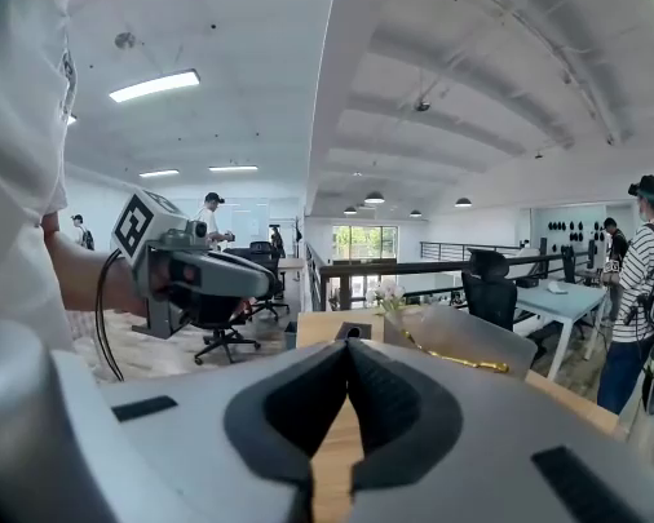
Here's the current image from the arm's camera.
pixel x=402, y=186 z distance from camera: 20 ft
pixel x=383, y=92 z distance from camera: 8 ft
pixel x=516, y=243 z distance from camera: 14 ft
